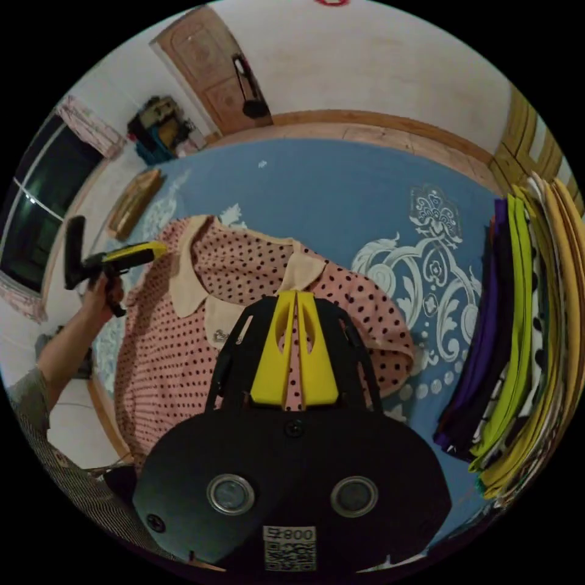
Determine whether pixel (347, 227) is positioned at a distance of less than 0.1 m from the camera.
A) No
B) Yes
A) No
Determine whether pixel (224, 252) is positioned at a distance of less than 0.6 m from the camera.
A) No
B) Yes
B) Yes
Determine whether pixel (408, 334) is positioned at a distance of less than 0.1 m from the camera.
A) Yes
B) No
B) No
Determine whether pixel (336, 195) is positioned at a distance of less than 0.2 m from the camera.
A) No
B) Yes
A) No
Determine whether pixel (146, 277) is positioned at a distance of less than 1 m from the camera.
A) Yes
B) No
A) Yes
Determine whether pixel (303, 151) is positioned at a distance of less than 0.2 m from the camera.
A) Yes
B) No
B) No
